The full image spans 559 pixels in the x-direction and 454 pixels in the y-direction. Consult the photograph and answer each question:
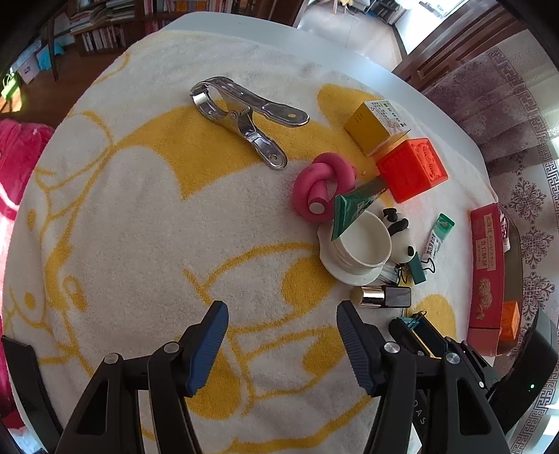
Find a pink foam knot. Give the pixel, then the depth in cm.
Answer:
(322, 186), 16.7 cm

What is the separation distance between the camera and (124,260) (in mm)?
132

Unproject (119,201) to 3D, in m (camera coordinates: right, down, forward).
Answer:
(-0.128, -0.023, 0.141)

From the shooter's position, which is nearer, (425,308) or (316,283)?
(316,283)

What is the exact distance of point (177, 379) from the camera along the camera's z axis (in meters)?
0.059

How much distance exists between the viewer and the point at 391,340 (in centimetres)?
17.1

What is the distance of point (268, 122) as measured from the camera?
19.7 cm

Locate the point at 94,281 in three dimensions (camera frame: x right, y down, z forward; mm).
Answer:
(-142, 38, 120)

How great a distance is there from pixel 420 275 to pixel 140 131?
30.5 cm

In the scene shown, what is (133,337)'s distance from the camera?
0.118 m

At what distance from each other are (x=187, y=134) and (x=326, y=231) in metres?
0.147

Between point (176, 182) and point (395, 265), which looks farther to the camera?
point (395, 265)

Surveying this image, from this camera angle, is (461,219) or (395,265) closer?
(395,265)

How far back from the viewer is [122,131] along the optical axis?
0.155 metres

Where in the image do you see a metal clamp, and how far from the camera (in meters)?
[243, 118], 0.167 meters

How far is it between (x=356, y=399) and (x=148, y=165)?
0.276 metres

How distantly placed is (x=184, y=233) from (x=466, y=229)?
376 millimetres

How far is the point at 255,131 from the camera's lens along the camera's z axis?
181mm

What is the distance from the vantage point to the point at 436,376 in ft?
0.176
